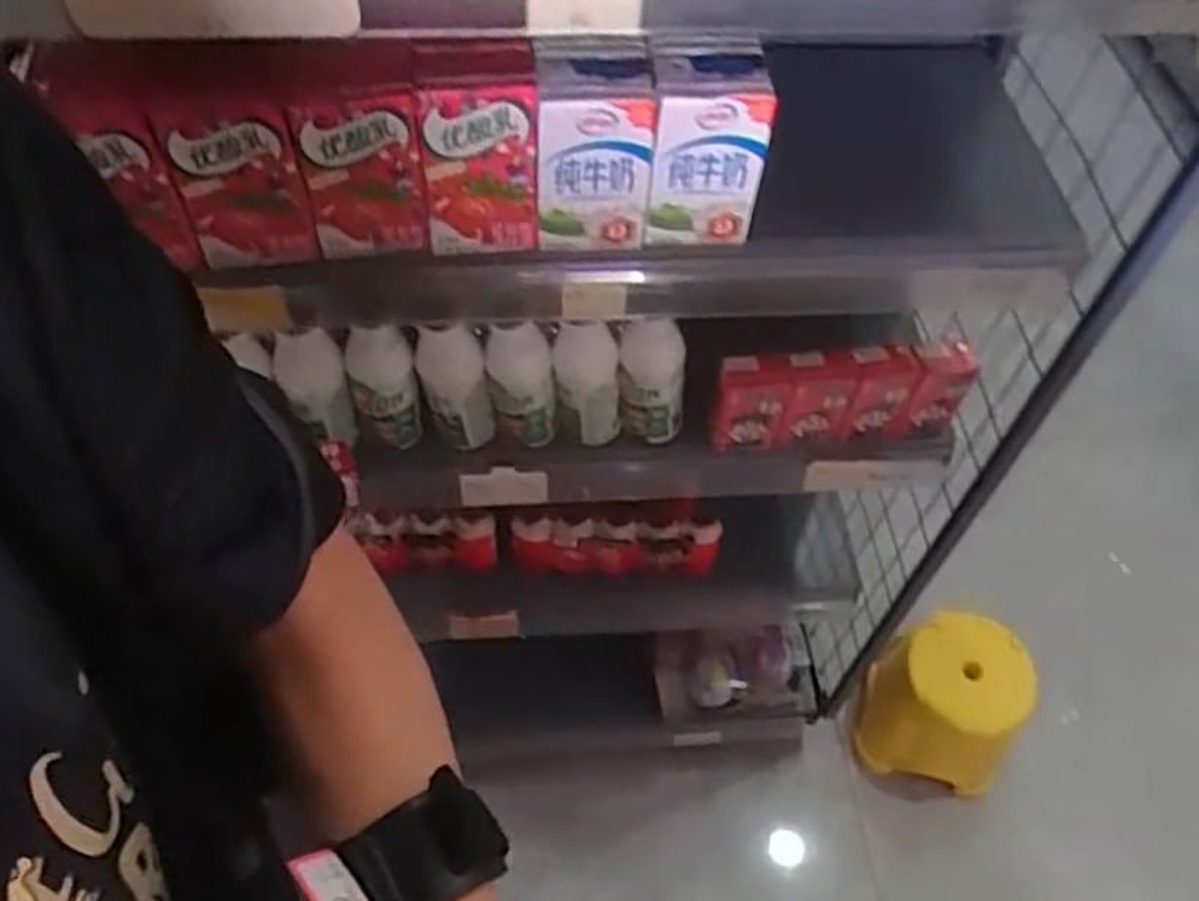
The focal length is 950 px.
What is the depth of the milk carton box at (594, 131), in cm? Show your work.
Endpoints: (594, 36), (598, 250)
Actual size: about 12.6 cm
Size in pixels = sqrt((598 - 594)^2 + (250 - 36)^2) = 214 px
Depth = focal length * actual size / size in pixels = 950 * 12.6 / 214 = 55.9 cm
